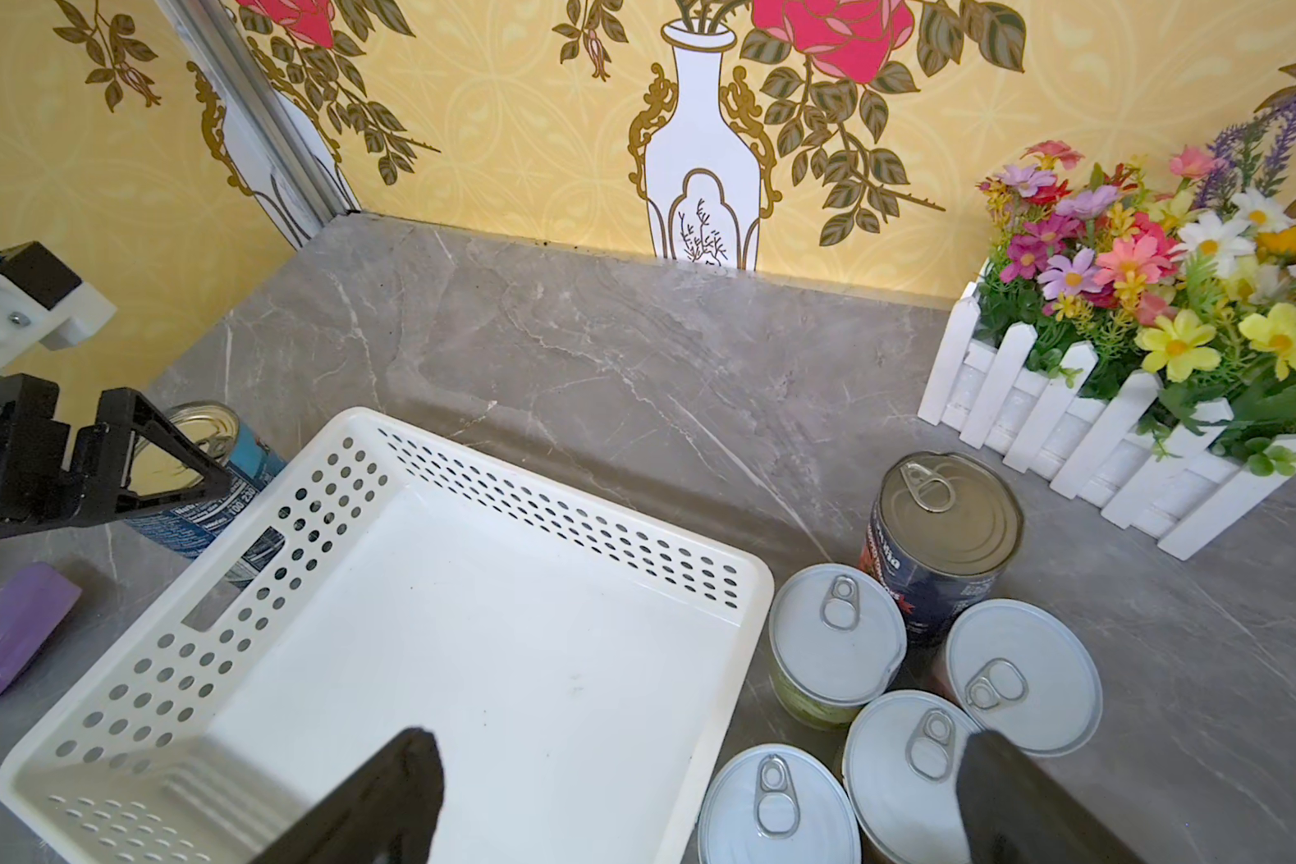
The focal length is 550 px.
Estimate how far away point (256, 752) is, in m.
0.354
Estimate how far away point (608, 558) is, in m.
0.397
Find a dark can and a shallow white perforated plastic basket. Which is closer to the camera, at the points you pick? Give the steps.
Dark can: at (943, 540), depth: about 28.7 cm
Shallow white perforated plastic basket: at (467, 601), depth: about 40.1 cm
Depths: 28.7 < 40.1
Closer to the camera: dark can
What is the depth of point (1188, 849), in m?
0.292
